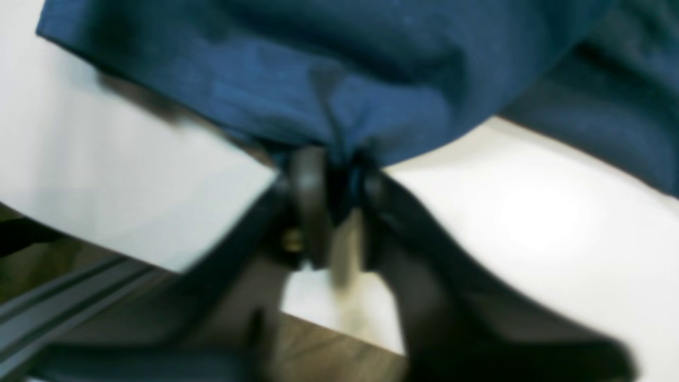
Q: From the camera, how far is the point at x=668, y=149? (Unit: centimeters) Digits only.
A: 9.6
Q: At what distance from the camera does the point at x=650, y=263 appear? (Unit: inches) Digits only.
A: 4.2
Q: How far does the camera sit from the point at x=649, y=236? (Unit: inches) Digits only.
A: 4.1
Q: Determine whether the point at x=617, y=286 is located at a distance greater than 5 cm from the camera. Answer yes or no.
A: yes
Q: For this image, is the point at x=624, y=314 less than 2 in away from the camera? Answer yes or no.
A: no
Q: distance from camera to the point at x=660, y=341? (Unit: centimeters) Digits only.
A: 11.4
